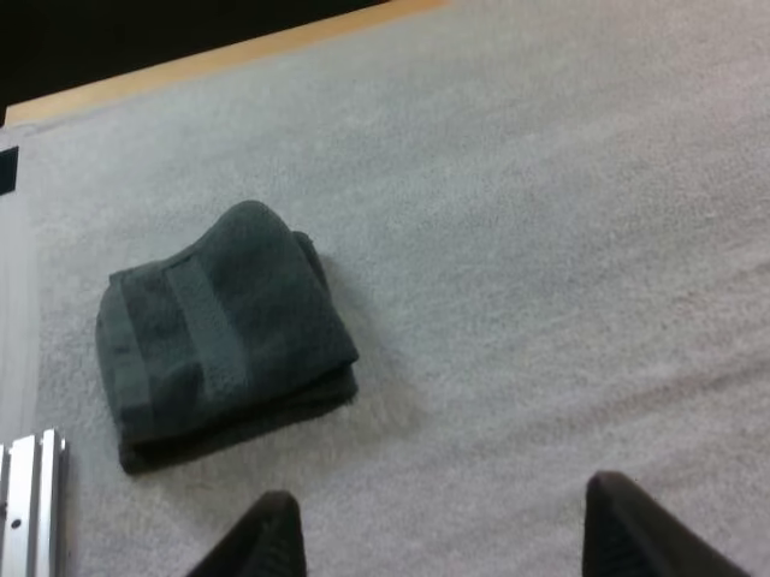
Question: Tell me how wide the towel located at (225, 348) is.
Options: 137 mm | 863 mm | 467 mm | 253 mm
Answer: 137 mm

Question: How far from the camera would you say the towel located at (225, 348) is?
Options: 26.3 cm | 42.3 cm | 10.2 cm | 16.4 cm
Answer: 42.3 cm

